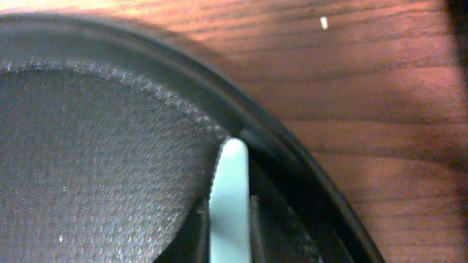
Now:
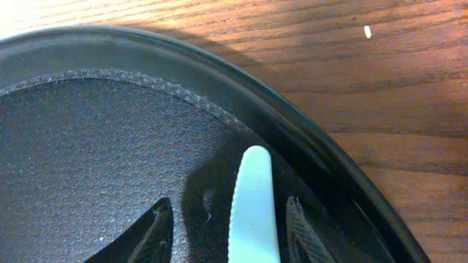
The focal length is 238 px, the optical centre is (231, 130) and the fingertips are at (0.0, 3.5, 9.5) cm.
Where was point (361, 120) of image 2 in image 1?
[317, 109]
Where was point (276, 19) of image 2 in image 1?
[237, 10]
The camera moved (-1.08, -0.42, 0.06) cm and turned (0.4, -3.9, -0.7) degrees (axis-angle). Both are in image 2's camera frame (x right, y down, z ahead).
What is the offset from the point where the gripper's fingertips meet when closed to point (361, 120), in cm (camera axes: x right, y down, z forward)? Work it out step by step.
Same point in image 1: (317, 109)
Lens distortion: small
Corrected for the turn = (317, 109) rotated by (-0.4, 3.9, 0.7) degrees = (336, 111)
Parallax in x = 336 - 361 = -25 px
Pixels from centre = 336 - 231 = 105 px
Depth = (focal length · move right - pixels from centre · move ahead) / parallax = (238 · (-1.08) - 105 · 0.06) / (-25) = (-257.04 - 6.3) / (-25) = -263.34 / (-25) = 10.5 cm
Right of the camera = (x - centre x) · depth / focal length = (361 - 231) · 10.5 / 238 = 5.7 cm
Down from the camera = (y - centre y) · depth / focal length = (120 - 130) · 10.5 / 238 = -0.4 cm
Offset = (right, down, depth) - fingertips = (5.7, -0.4, 10.5) - (0.0, 3.5, 9.5) = (5.7, -3.9, 1.0) cm
If I closed now, would that point be between the fingertips? no
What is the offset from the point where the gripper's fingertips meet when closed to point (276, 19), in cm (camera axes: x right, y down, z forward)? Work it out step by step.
Same point in image 1: (237, 10)
Lens distortion: small
Corrected for the turn = (237, 10) rotated by (-0.4, 3.9, 0.7) degrees = (255, 12)
Parallax in x = 255 - 276 = -21 px
Pixels from centre = 255 - 231 = 24 px
Depth = (focal length · move right - pixels from centre · move ahead) / parallax = (238 · (-1.08) - 24 · 0.06) / (-21) = (-257.04 - 1.44) / (-21) = -258.48 / (-21) = 12.3 cm
Right of the camera = (x - centre x) · depth / focal length = (276 - 231) · 12.3 / 238 = 2.3 cm
Down from the camera = (y - centre y) · depth / focal length = (19 - 130) · 12.3 / 238 = -5.7 cm
Offset = (right, down, depth) - fingertips = (2.3, -5.7, 12.3) - (0.0, 3.5, 9.5) = (2.3, -9.2, 2.8) cm
If I closed now, would that point be between the fingertips? no
